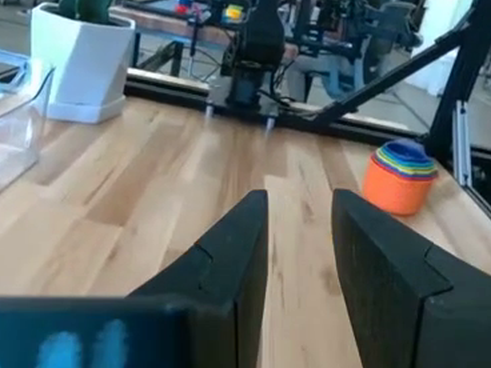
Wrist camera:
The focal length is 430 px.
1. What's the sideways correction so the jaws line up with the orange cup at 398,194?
Right by 15.1 cm.
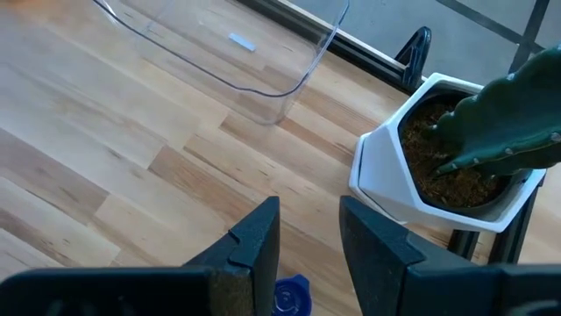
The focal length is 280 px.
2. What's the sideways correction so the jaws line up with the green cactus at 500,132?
Right by 12.5 cm.
